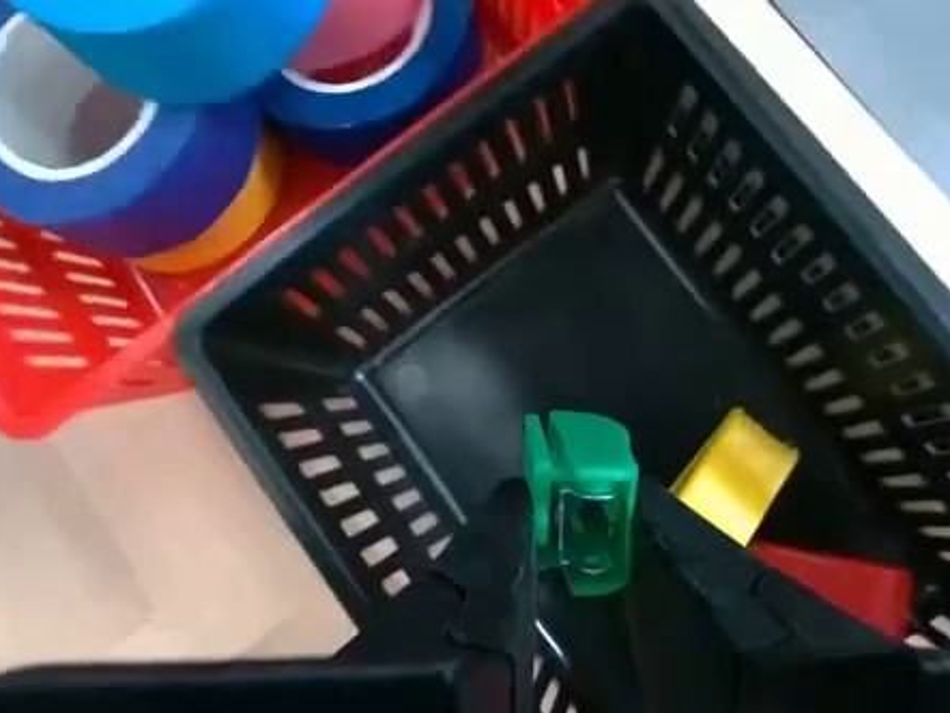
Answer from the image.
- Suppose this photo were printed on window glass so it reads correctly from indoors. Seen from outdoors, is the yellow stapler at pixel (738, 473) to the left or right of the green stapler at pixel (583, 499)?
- Left.
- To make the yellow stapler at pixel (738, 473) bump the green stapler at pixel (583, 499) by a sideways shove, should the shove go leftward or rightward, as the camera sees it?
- Leftward.
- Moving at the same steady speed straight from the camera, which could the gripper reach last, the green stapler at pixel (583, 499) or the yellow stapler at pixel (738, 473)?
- The yellow stapler.
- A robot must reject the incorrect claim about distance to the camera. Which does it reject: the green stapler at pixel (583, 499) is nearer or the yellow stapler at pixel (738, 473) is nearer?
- The yellow stapler is nearer.
